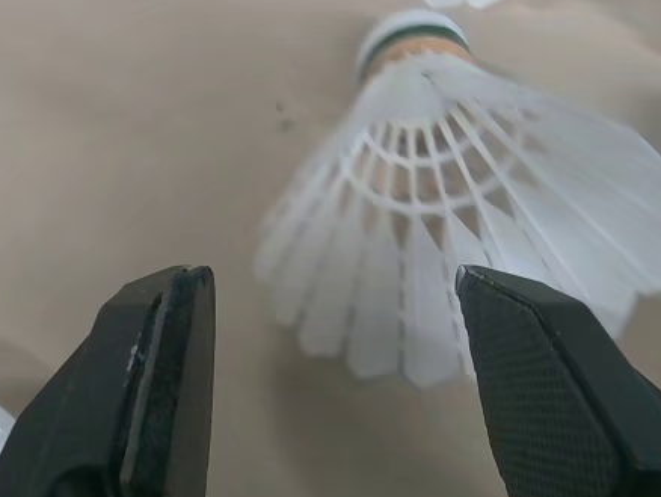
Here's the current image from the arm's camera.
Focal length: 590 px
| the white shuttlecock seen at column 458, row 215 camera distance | 0.125 meters. |
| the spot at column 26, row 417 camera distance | 0.062 meters. |
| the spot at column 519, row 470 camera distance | 0.080 meters. |
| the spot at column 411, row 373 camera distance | 0.102 meters. |
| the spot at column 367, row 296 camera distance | 0.111 meters. |
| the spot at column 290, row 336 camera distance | 0.104 meters. |
